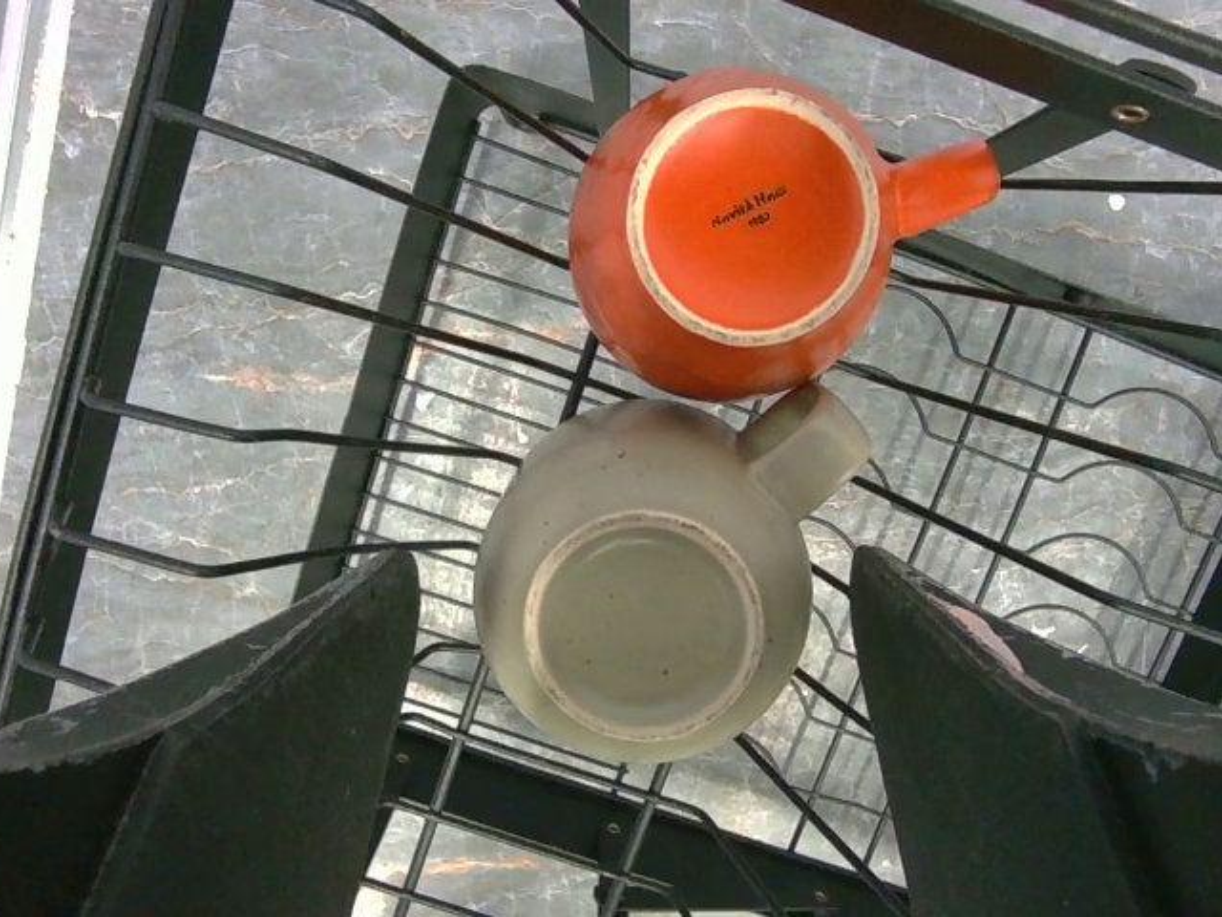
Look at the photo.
Suppose a haze effect is added that grows stronger toward the top of the picture; which of the orange cup at column 743, row 205 or the beige cup at column 642, row 558 looks hazier? Answer: The orange cup.
A scan reads the image's pixels row by row starting from the top. Which does it reach first, the orange cup at column 743, row 205 or the beige cup at column 642, row 558? Answer: The orange cup.
